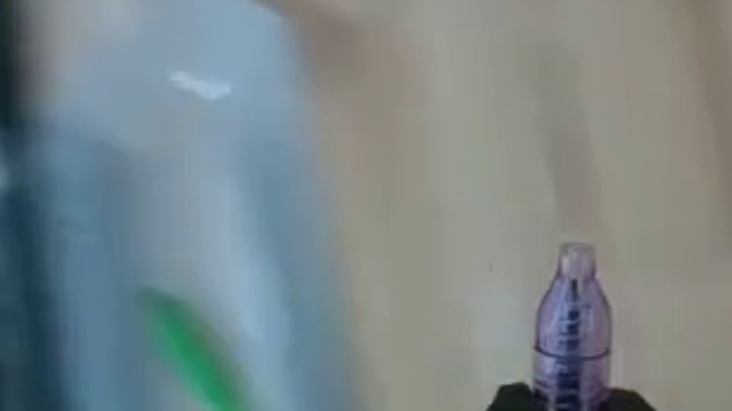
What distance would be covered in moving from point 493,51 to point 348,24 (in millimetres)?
65

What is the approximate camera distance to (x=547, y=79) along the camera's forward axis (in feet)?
0.650

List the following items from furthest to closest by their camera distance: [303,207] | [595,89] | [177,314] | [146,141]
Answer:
[146,141], [177,314], [303,207], [595,89]

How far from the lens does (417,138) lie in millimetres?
236

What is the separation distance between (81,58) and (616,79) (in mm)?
320

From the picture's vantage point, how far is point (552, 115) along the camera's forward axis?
0.197 m

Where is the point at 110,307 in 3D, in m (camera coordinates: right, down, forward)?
(-0.120, 0.050, 0.391)

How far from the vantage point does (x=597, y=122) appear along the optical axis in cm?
18.6

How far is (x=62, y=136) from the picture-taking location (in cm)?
43.9

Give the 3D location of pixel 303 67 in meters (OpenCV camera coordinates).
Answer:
(-0.020, -0.047, 0.279)

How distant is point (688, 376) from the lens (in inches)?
6.45

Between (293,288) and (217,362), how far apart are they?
58mm

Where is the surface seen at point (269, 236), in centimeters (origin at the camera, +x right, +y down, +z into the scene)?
(-3.4, 1.2, 29.0)

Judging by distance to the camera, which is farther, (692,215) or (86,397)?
(86,397)

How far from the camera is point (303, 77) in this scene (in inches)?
10.99

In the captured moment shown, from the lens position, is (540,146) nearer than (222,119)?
Yes

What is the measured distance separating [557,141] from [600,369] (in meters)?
0.107

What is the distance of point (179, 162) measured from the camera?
340 mm

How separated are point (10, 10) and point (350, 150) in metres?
0.316

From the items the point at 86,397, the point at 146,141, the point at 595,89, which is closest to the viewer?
the point at 595,89

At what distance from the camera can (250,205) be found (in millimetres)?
299

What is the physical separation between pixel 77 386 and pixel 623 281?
13.12 inches

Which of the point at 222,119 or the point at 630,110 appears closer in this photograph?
the point at 630,110
